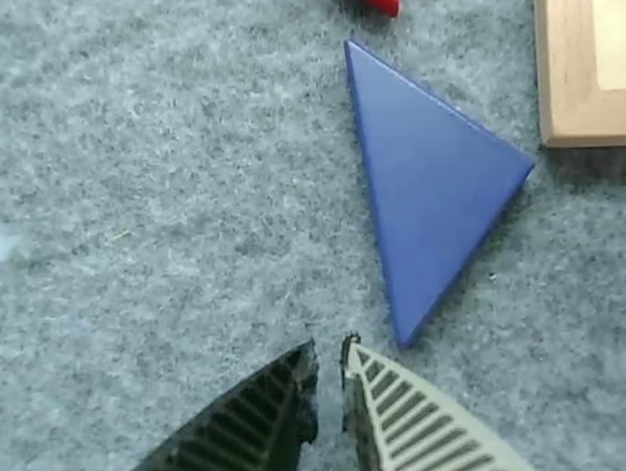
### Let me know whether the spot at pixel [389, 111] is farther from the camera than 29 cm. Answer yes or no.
No

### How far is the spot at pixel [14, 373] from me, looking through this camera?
Approx. 13.9 cm

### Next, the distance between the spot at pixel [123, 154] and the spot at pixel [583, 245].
Approx. 10.3 cm

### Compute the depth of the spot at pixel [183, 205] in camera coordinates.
Approx. 14.0 cm

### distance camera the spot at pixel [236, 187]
Approx. 13.9 cm

